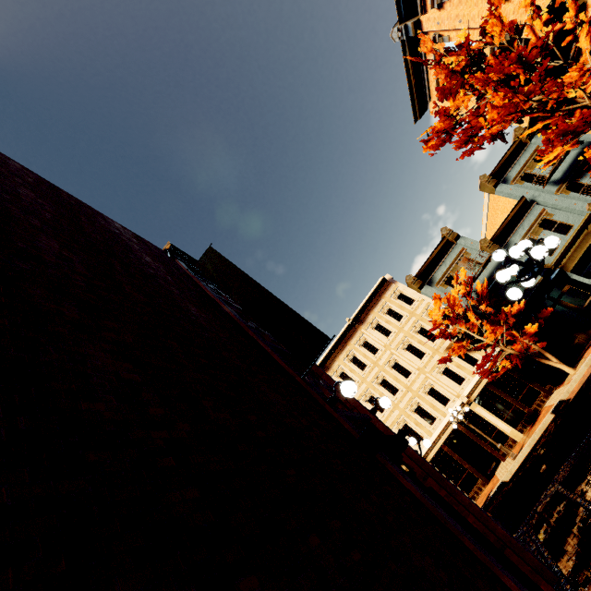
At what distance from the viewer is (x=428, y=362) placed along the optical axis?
21.8 metres

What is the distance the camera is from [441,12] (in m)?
14.7

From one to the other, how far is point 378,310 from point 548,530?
61.3 feet

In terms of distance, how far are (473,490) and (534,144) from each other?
26.3 meters

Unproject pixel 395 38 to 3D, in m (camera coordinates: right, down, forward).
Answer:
(5.57, -14.31, 16.44)

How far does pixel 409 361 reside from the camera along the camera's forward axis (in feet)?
73.7

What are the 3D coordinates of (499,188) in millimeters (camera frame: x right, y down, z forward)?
(16333, -8555, 23703)

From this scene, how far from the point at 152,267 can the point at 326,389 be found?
497 centimetres

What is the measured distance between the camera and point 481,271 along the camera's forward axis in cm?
2177

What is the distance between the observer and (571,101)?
1012cm

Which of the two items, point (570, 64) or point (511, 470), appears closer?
point (570, 64)

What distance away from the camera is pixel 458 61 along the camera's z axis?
11914mm

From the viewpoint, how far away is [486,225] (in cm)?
2856

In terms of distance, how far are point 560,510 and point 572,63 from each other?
46.6 ft

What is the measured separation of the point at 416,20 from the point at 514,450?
2461cm

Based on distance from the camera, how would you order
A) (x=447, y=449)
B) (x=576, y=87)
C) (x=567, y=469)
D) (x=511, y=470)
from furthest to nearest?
(x=447, y=449) > (x=511, y=470) > (x=576, y=87) > (x=567, y=469)

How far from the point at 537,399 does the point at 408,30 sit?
2273 centimetres

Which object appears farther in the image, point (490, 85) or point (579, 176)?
point (579, 176)

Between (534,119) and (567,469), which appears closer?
(567,469)

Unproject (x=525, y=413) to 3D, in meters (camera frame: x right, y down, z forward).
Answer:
(14.31, 7.32, 18.36)

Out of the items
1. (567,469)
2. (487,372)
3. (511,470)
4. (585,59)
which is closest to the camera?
(567,469)

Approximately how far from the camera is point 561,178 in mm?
22047

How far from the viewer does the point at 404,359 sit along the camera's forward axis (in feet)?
74.4
